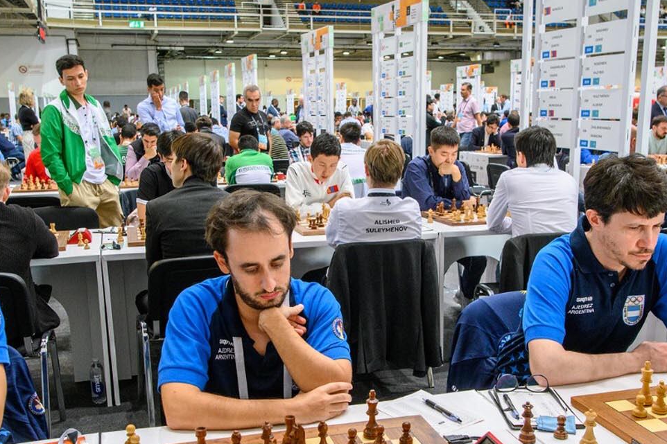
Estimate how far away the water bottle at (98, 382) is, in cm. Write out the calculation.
Edges: (94, 360), (99, 405)
Actual span ≈ 29.1 cm
Span in the image = √((99 - 94)² + (405 - 360)²) = 45 px
Focal length ≈ 700 px
Distance = focal length · actual span / span in the image = 700 · 29.1 / 45 = 452.7 cm
